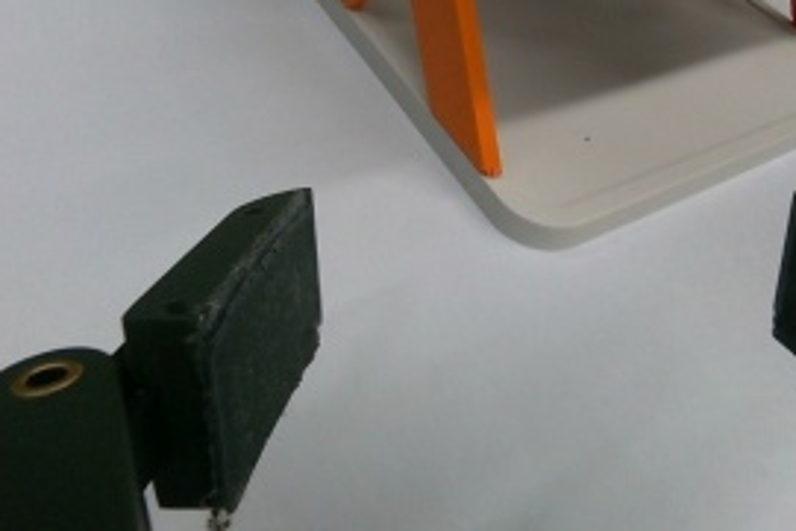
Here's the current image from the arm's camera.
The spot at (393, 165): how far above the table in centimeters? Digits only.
0.0
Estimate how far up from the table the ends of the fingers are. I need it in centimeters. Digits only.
8.2
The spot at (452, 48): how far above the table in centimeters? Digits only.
4.5
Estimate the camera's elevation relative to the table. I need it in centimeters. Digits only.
16.4
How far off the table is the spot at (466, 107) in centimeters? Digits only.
3.1
